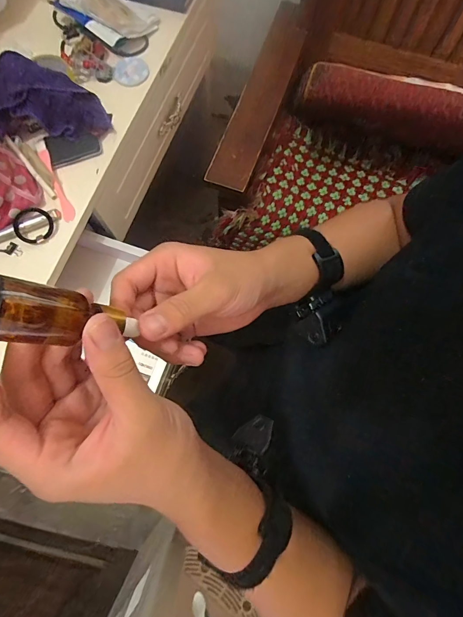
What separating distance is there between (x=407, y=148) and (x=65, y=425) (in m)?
1.001

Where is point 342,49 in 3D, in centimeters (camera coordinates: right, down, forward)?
(30.0, -70.4, 88.3)

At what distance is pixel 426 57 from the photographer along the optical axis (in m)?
0.881

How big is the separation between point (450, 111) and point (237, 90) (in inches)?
32.19

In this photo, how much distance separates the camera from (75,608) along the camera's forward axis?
0.685 metres

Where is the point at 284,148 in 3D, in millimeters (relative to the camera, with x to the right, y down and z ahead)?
(140, -435, 888)

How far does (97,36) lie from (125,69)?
2.66 inches

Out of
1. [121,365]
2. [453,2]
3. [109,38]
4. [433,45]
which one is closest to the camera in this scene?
[121,365]

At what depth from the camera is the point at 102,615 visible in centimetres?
70.2

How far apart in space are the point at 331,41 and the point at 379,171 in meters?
0.366

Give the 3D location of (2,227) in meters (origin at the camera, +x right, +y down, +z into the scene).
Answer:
(-0.339, -0.122, 0.481)

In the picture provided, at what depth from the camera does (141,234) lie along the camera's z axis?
1.229 metres

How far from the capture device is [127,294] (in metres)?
0.216

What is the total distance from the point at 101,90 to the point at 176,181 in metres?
0.698

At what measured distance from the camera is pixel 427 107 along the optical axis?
0.591 m

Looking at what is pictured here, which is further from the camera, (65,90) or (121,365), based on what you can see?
(65,90)

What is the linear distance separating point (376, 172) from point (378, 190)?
0.056m

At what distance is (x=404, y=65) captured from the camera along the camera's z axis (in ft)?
2.957

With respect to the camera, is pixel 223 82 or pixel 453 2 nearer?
pixel 453 2

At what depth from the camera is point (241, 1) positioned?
3.312 ft

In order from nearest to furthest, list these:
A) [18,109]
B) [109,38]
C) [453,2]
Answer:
[18,109]
[109,38]
[453,2]

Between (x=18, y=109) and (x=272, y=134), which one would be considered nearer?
(x=18, y=109)

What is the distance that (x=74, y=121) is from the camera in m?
0.527
